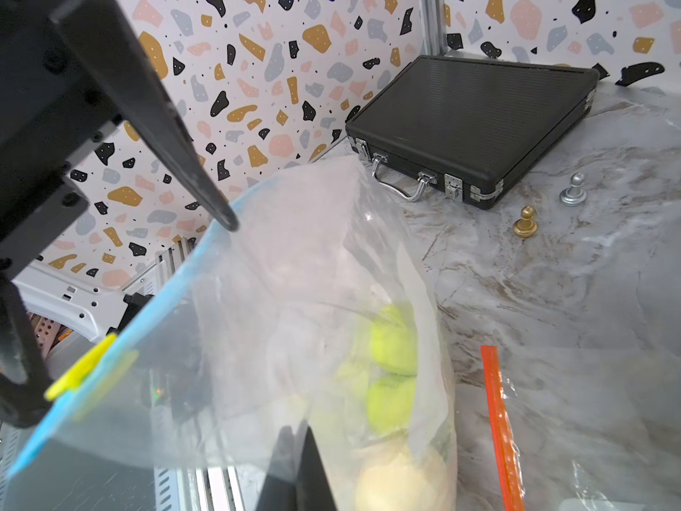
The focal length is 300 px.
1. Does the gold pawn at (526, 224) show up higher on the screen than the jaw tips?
yes
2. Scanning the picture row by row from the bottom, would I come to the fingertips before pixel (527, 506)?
no
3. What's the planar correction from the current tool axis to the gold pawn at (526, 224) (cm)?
right 28.2 cm / down 3.4 cm
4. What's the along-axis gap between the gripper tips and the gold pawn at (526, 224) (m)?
0.299 m
